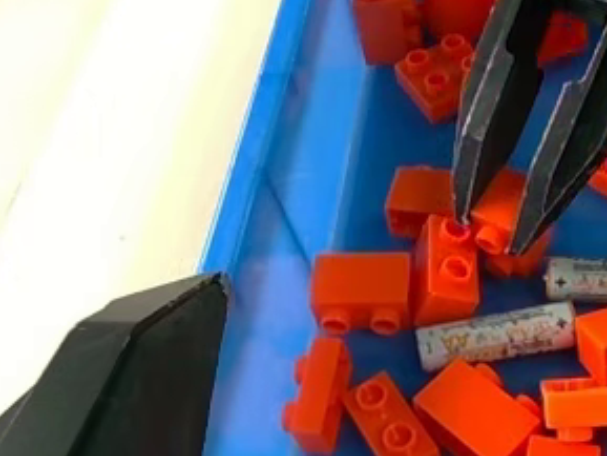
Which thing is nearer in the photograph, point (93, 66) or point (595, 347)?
point (595, 347)

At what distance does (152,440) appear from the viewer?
0.251 ft

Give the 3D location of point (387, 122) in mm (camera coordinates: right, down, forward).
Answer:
(30, -37, 295)

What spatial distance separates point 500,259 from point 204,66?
0.513 feet

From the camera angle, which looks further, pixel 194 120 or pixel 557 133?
pixel 194 120

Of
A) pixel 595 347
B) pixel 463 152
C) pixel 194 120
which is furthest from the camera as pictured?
pixel 194 120

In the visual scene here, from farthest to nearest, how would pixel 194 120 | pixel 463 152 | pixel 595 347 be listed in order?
pixel 194 120, pixel 463 152, pixel 595 347

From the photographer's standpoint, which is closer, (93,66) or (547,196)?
(547,196)

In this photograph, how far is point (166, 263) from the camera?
0.270m

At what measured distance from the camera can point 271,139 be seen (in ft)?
0.740

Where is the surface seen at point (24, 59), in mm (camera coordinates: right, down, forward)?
(-113, -69, 363)

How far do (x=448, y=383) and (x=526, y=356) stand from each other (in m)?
0.026

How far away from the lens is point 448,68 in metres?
0.294

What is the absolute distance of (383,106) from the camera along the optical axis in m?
0.302

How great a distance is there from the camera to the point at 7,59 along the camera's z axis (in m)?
0.365

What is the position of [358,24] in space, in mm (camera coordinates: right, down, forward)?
(20, -75, 307)

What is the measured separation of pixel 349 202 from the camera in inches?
10.82

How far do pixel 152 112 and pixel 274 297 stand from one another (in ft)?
0.431

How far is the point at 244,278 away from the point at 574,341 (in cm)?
8.8

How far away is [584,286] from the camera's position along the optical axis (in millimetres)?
219

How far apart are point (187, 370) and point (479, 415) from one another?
0.131 meters

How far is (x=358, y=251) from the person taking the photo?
0.262m
